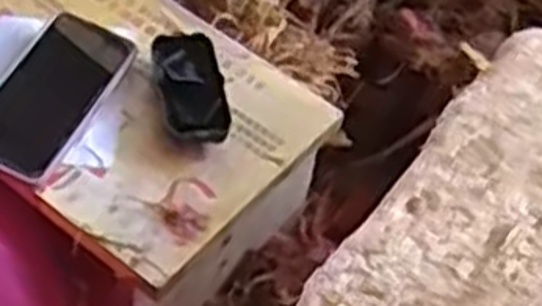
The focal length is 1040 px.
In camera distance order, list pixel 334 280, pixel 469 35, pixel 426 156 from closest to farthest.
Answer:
pixel 334 280 → pixel 426 156 → pixel 469 35

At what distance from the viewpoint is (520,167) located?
0.671 metres

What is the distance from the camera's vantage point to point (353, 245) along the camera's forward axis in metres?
0.627

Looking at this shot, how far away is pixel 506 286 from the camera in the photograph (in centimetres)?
61.2

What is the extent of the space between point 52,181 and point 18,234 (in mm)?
51

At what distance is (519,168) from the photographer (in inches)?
26.40

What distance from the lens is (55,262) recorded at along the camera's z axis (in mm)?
758

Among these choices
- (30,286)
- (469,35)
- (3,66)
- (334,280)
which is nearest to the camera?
(334,280)

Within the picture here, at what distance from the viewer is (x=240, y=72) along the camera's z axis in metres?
0.874

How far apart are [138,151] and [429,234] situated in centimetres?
27.1

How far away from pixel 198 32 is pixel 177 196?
0.498 ft

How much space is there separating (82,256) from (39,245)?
0.105 feet

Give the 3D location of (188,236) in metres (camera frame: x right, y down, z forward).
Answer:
(-0.060, 0.061, 0.760)

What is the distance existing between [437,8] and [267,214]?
0.251 meters

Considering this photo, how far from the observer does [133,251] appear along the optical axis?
742mm

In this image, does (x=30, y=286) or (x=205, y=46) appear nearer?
(x=30, y=286)

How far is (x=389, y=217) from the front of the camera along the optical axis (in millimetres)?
641

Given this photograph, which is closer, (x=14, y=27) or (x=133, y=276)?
(x=133, y=276)

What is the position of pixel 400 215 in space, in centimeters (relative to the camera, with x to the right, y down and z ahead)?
(7.8, 3.8, 64.1)

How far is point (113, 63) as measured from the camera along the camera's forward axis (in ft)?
2.759

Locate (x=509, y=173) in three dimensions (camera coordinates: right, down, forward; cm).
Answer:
(15.0, 1.3, 66.7)

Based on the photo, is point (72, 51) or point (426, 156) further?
point (72, 51)

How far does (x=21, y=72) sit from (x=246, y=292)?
0.270 meters
